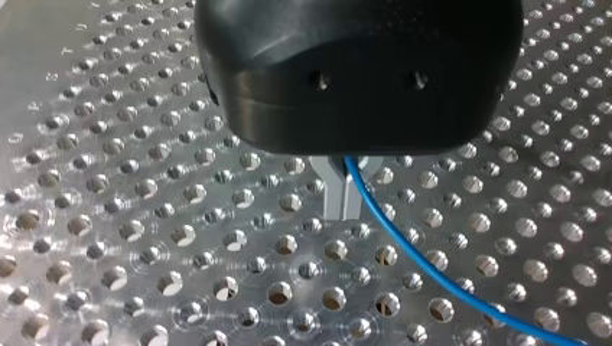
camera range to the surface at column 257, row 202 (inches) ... 7.3
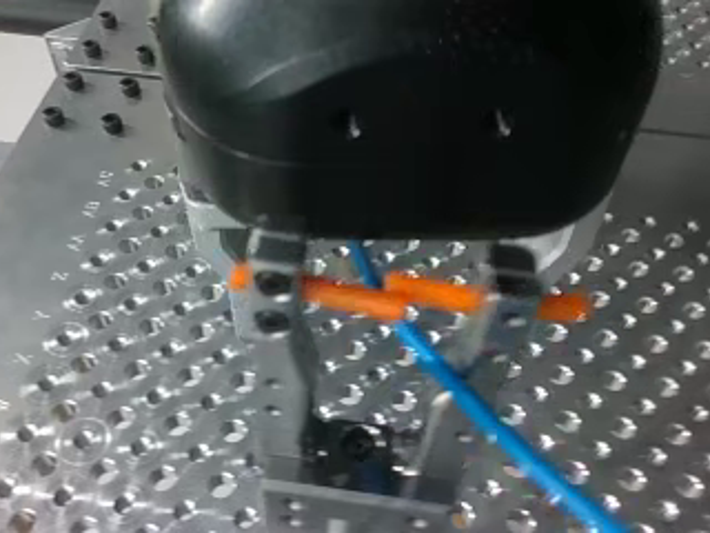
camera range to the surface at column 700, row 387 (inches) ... 10.4
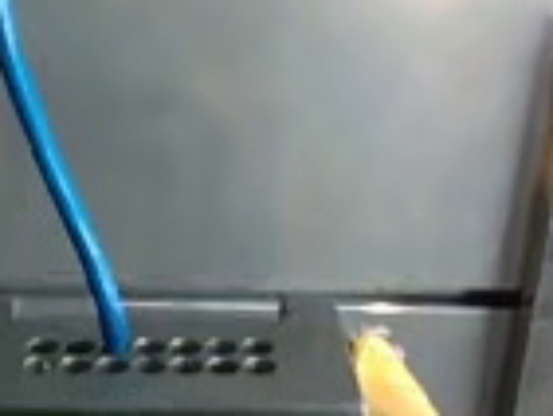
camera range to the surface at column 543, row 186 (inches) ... 8.3
